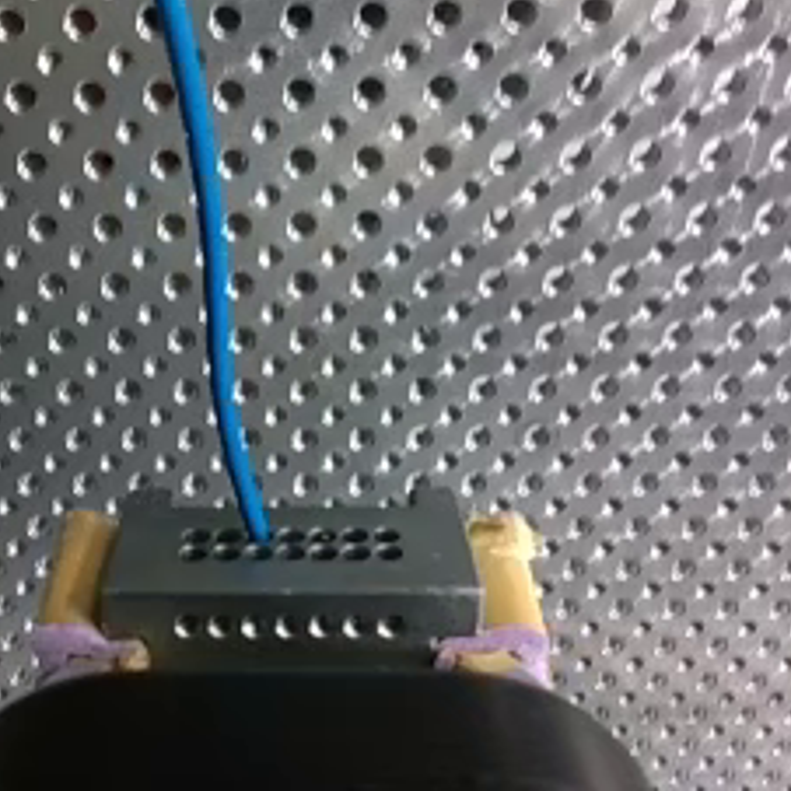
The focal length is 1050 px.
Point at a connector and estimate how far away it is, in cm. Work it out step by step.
Location: (288, 593)
Endpoints: (99, 580), (474, 580)
Size in pixels = 474 - 99 = 375 px
Physical size: about 4.0 cm
Depth = focal length * physical size / size in pixels = 1050 * 4.0 / 375 = 11.2 cm
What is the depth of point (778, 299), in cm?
33.0
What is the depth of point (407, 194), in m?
0.317
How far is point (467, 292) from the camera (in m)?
0.332
